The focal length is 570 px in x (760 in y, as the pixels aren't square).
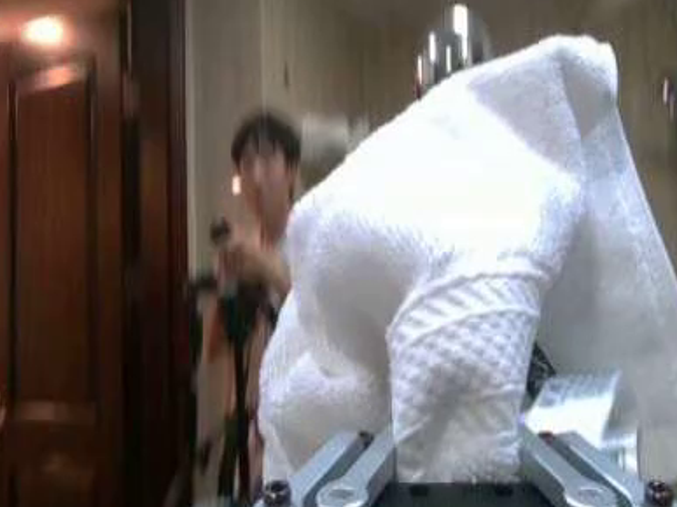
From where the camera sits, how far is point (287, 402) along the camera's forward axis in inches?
8.22

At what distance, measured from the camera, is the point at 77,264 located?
7.051 feet

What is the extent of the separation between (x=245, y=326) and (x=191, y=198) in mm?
642

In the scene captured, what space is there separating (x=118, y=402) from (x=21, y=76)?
1001 millimetres

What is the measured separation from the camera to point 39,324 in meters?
2.204

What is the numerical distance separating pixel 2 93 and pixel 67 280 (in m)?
0.623

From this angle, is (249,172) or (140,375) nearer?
(249,172)

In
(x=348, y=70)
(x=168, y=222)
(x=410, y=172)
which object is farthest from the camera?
(x=348, y=70)

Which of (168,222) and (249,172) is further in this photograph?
(168,222)

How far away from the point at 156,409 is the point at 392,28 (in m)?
1.745

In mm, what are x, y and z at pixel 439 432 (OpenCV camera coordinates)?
(27, 36, 149)

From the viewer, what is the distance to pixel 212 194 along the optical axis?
2113 mm

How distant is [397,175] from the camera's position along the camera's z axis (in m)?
0.183

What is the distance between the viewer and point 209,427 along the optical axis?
1.639 meters

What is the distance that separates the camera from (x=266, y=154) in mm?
1697

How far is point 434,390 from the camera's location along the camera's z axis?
0.490 ft

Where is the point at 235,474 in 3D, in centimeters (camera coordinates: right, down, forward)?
(-26.9, 44.6, 159.6)

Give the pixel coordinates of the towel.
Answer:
[466,292]
